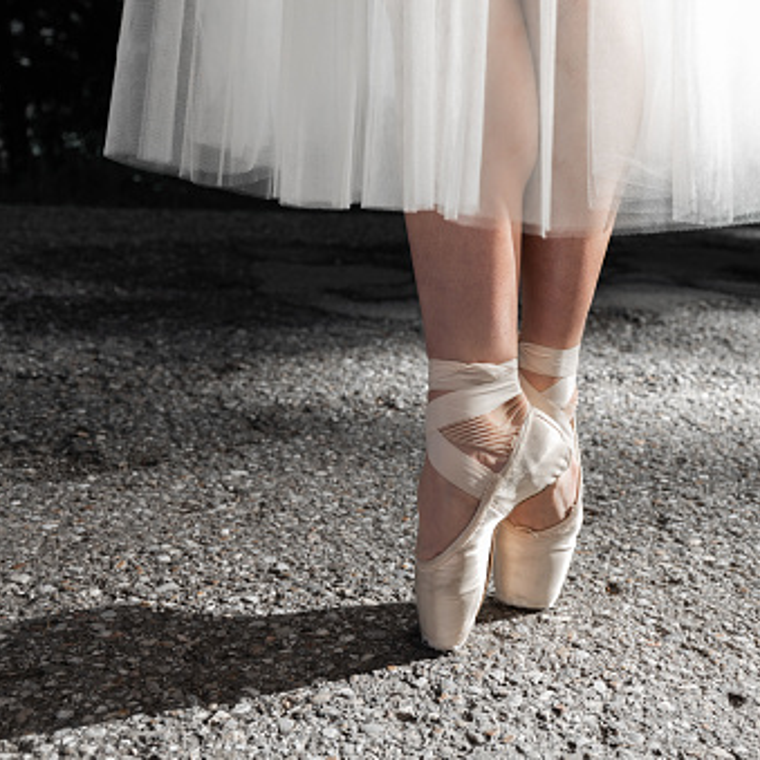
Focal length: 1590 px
Operator: wondering how long the satin pointe shoe near x=498, y=492 is
Report lengths in m.
Robot: 0.25 m
Operator: If I'm looking through this camera, how far away is the satin pointe shoe near x=498, y=492? Report lengths in m.
Robot: 1.40 m
